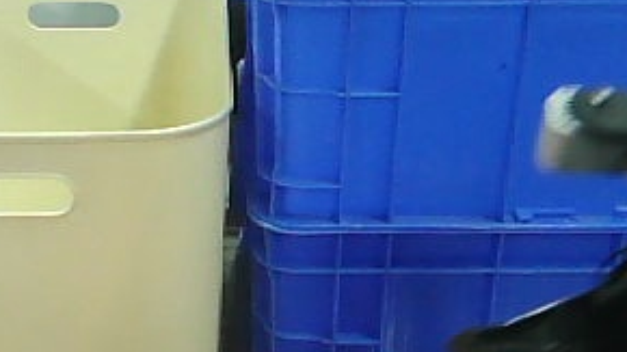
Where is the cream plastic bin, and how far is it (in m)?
(16, 191), 0.948 m
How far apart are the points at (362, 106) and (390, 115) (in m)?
0.017
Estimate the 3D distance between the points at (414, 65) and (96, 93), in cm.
40.5
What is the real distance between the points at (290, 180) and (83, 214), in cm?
11.9
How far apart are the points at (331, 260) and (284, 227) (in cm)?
3.5
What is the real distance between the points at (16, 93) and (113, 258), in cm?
36.7
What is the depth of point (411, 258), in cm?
62.3
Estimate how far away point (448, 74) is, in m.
0.573
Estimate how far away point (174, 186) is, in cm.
57.6
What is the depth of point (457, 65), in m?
0.571
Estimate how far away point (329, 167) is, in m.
0.596
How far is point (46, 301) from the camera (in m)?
0.603
